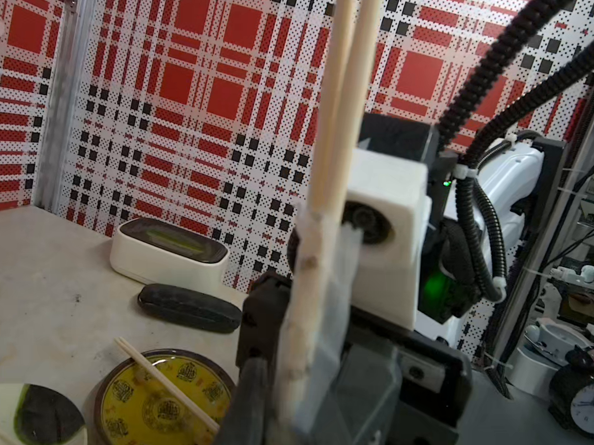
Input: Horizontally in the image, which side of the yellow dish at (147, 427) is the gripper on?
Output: right
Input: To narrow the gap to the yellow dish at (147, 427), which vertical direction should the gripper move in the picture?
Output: down
